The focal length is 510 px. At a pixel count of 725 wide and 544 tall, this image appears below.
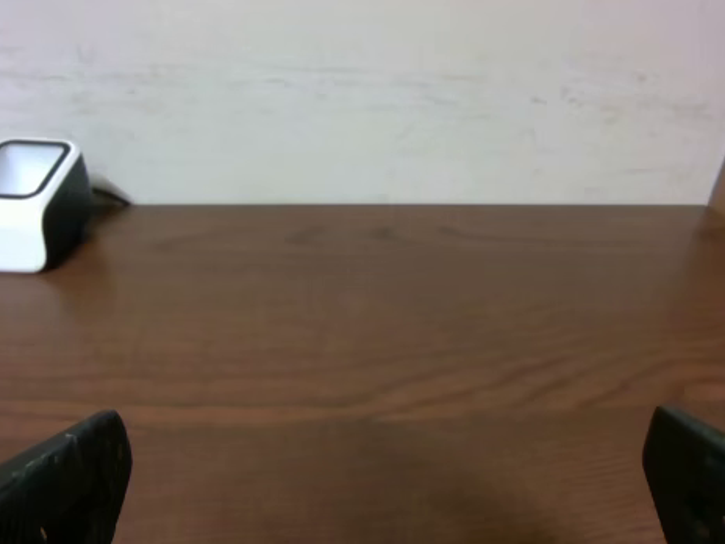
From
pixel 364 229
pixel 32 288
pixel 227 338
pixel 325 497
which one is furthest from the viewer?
pixel 364 229

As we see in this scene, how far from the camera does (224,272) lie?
1.575 feet

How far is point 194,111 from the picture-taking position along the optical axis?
0.557 m

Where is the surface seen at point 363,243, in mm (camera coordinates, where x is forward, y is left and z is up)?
(544, -1, 31)

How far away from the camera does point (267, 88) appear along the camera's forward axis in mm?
553

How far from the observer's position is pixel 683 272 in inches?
20.39

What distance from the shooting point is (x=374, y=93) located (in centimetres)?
56.7

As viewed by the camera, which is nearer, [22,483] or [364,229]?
[22,483]

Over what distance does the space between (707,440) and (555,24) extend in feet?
1.922

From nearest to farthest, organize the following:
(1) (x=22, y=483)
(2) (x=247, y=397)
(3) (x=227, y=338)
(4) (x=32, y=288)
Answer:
(1) (x=22, y=483) → (2) (x=247, y=397) → (3) (x=227, y=338) → (4) (x=32, y=288)

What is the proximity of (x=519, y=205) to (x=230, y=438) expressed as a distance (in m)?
0.487

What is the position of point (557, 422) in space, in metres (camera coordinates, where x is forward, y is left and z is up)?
(0.330, -0.129, -0.100)

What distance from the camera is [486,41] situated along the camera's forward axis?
1.817 ft

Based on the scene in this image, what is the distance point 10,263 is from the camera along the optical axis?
45.2cm

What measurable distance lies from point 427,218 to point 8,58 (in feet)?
1.527

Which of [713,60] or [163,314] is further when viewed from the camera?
[713,60]

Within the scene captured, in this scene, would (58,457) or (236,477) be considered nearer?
(58,457)

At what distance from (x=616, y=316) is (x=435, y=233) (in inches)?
8.29

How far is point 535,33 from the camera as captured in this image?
556mm

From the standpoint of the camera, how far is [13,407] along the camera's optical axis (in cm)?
32.6

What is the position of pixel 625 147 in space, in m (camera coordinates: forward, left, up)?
(0.633, -0.337, 0.159)

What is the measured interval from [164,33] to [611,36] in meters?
0.488

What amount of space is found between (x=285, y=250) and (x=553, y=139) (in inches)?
14.14
